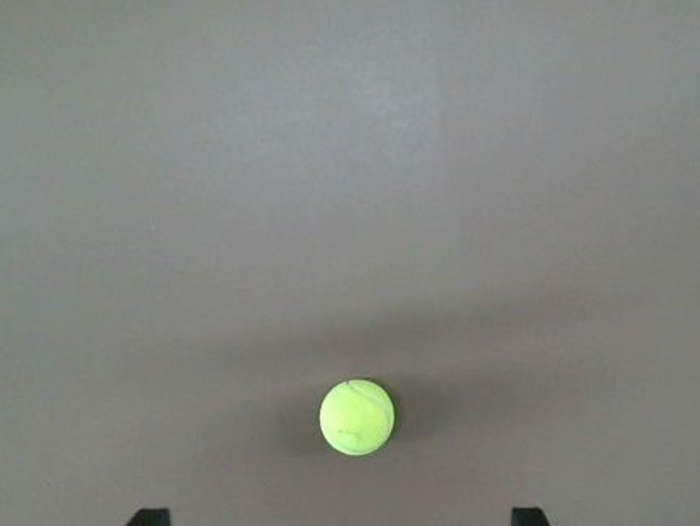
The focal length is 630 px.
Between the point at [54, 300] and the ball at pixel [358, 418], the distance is 11 inches.
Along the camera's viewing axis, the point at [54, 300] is 22 inches out.
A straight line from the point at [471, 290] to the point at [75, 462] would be 16 inches long.
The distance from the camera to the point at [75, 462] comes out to 23 inches.
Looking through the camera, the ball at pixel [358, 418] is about 21 inches away.
